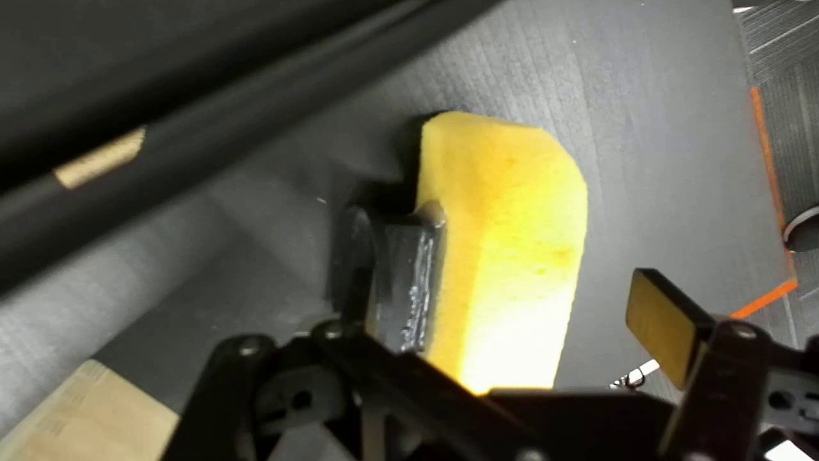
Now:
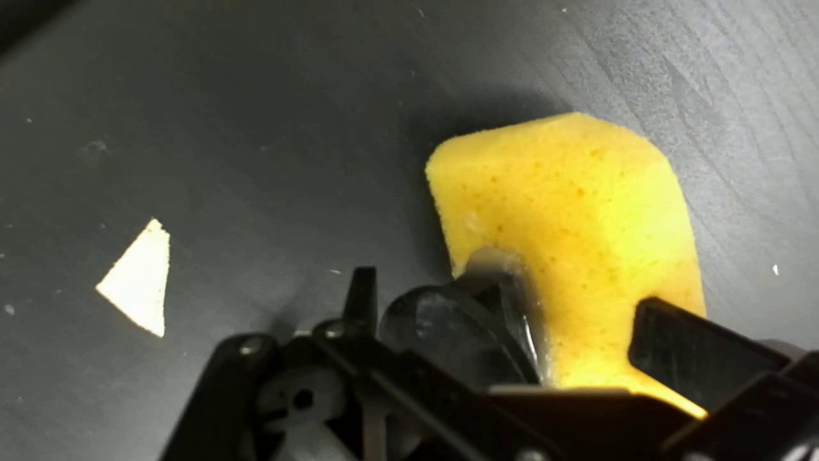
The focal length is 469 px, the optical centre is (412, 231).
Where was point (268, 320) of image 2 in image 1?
[235, 232]
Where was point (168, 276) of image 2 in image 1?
[135, 160]
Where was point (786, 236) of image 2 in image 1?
[655, 258]
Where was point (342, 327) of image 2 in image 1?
on the gripper
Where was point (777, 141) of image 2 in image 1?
[671, 189]
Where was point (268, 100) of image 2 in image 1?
[309, 17]
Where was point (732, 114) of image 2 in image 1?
[653, 162]
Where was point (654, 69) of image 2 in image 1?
[618, 111]
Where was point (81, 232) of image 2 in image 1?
[35, 81]
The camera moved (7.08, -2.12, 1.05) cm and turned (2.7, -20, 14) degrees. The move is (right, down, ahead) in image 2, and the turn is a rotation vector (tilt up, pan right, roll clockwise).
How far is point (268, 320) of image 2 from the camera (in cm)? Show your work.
Same point in image 1: (235, 232)
Lens distortion: small
With the camera's turn undone = (235, 232) rotated by (-2.7, 20, -14) degrees = (412, 274)
Shift in x = 412 - 268 = 144 px
Pixels from centre = 412 - 412 = 0 px
Depth = (focal length * move right - pixels from centre * move ahead) / shift = (469 * 7.08 - 0 * 1.05) / 144 = (3320.52 - 0) / 144 = 3320.52 / 144 = 23.1 cm
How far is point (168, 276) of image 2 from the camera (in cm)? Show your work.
Same point in image 1: (135, 160)
Lens distortion: small
With the camera's turn undone = (135, 160) rotated by (-2.7, 20, -14) degrees = (319, 232)
Shift in x = 319 - 168 = 151 px
Pixels from centre = 319 - 412 = -93 px
Depth = (focal length * move right - pixels from centre * move ahead) / shift = (469 * 7.08 - (-93) * 1.05) / 151 = (3320.52 - (-97.65)) / 151 = 3418.17 / 151 = 22.6 cm
